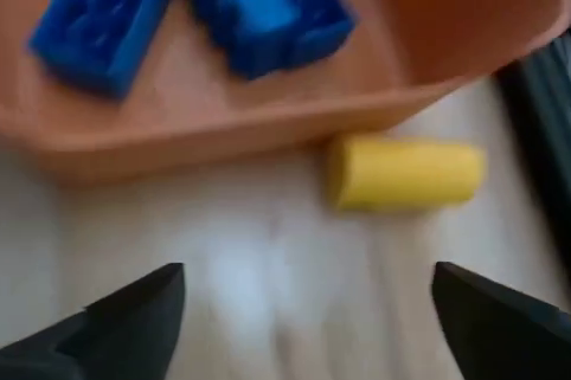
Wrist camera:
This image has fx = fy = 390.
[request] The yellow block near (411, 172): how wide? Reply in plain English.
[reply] I'd say 3.0 cm.
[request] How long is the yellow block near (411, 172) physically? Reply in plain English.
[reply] Around 7.1 cm, longest side.
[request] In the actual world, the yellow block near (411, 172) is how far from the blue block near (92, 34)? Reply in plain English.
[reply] Somewhere around 14.1 cm.
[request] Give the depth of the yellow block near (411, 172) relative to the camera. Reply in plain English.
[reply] It's roughly 16.5 cm from the lens.
